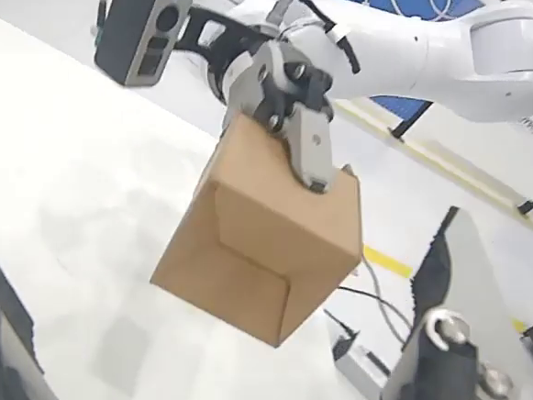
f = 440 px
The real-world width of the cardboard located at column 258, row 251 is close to 8.0 cm.
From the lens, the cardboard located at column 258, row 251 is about 21.0 cm away.
